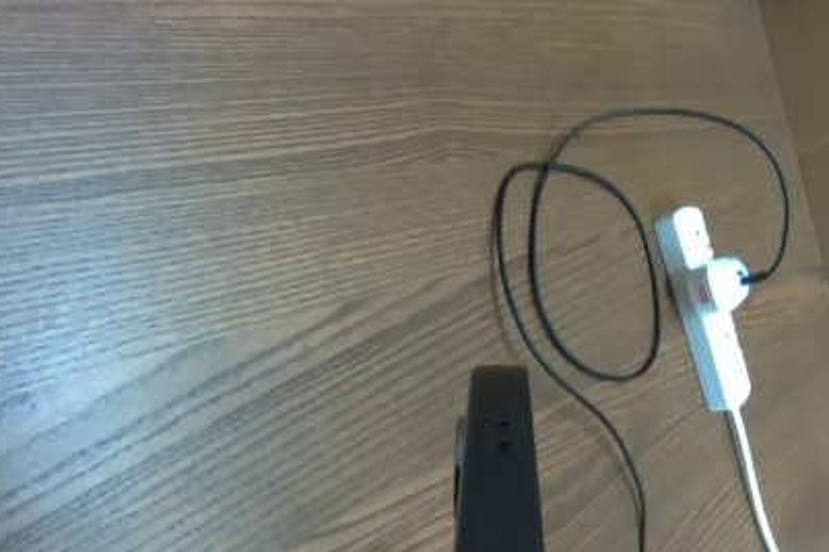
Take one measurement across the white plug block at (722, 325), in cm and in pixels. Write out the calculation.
True size: about 20.8 cm
Edge pixels: (687, 207), (745, 400)
Size in the image = sqrt((745 - 687)^2 + (400 - 207)^2) = 202 px
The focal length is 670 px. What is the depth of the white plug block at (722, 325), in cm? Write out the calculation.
Distance = focal length * true size / size in the image = 670 * 20.8 / 202 = 69.0 cm
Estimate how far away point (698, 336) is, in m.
0.672
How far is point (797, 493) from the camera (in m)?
0.810
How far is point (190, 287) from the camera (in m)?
0.354
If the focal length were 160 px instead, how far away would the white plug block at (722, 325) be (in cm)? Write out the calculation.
Distance = focal length * true size / size in the image = 160 * 20.8 / 202 = 16.5 cm
